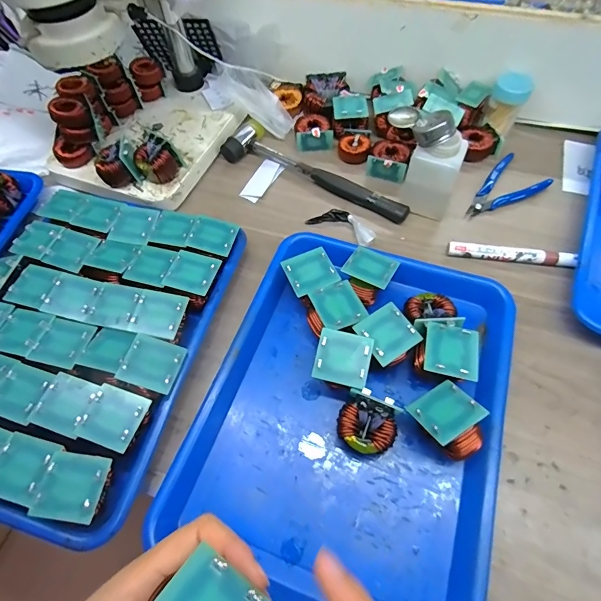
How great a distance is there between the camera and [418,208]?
0.480 metres

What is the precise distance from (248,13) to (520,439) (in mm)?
643

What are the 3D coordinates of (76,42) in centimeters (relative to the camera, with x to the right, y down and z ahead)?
(-21.5, -24.9, 36.7)

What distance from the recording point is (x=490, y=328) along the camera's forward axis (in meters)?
0.382

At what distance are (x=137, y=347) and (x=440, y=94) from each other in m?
0.494

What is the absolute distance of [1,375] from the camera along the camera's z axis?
0.341 m

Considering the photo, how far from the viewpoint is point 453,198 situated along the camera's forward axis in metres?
0.490

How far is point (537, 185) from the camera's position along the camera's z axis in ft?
1.597

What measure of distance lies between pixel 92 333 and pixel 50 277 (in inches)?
3.35

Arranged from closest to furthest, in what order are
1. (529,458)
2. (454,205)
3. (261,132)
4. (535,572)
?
(535,572) → (529,458) → (454,205) → (261,132)

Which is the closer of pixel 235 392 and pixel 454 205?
pixel 235 392

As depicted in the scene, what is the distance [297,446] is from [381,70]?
1.717 feet

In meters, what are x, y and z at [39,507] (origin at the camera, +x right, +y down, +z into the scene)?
(-0.193, 0.153, 0.282)

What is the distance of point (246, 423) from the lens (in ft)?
1.149

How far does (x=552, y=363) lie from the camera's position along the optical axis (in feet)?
1.219

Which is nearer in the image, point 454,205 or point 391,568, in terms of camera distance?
point 391,568

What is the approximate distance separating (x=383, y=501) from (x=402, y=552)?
1.44 inches

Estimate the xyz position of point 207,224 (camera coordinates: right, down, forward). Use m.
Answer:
(-0.101, -0.083, 0.412)

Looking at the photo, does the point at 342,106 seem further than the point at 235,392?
Yes

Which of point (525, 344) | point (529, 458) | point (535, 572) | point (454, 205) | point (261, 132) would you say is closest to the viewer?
point (535, 572)

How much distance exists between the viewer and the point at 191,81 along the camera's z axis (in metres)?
0.581

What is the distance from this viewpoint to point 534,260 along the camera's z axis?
42.4 centimetres

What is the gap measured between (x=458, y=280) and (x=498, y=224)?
128 mm
